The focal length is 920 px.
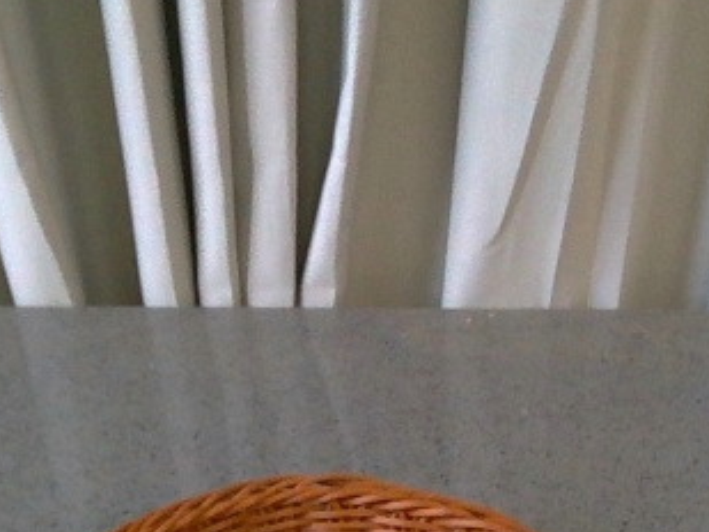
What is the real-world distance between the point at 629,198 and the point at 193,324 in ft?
0.987

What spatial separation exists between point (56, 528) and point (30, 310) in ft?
0.789

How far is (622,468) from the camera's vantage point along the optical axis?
0.479 meters

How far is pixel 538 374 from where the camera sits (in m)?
0.565

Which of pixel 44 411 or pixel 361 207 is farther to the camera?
pixel 361 207

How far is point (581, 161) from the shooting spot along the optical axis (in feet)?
1.875

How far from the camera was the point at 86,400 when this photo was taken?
54.8 centimetres

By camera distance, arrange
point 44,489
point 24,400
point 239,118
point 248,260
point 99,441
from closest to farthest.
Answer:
point 44,489, point 99,441, point 24,400, point 239,118, point 248,260

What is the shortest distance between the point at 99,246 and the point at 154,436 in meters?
0.203

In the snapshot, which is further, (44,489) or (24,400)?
(24,400)

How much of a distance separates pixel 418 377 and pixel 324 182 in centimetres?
14.0

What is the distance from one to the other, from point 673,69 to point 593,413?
0.702ft

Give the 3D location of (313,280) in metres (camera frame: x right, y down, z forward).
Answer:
(-0.028, 0.011, 0.633)

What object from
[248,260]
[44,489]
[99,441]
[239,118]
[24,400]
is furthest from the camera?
[248,260]

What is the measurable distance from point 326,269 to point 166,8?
0.625 ft

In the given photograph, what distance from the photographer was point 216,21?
1.829 ft

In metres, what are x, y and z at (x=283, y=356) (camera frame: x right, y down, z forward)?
(-0.046, 0.059, 0.590)

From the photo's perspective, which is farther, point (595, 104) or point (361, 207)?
point (361, 207)

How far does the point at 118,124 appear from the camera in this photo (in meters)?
0.601

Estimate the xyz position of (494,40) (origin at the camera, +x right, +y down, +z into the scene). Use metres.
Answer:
(0.080, -0.127, 0.541)

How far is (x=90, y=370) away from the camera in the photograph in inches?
22.84

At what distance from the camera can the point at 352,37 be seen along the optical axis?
54.7 centimetres

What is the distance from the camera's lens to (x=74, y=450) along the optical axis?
1.652ft
